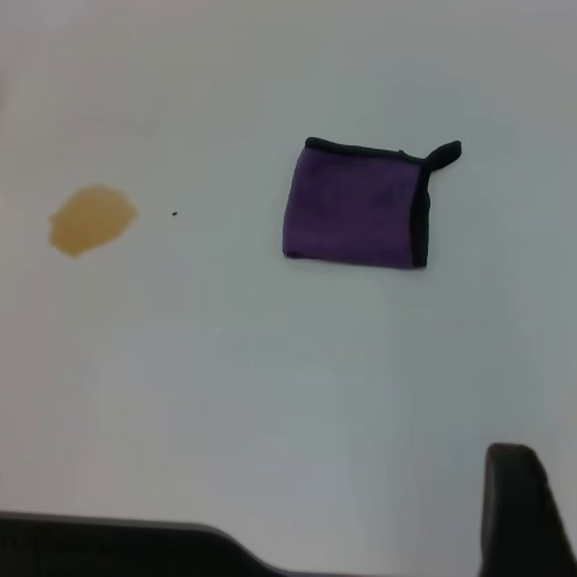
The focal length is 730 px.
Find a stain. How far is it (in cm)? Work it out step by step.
Location: (91, 219)
Endpoints: (54, 247), (124, 194)
Size in the image = sqrt((124 - 54)**2 + (247 - 194)**2) = 88 px
Physical size ~ 7.0 cm
Depth = focal length * physical size / size in the image = 730 * 7.0 / 88 = 58.1 cm
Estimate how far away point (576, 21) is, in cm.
72.5
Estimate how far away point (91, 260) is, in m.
0.572
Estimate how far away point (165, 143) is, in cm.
63.7
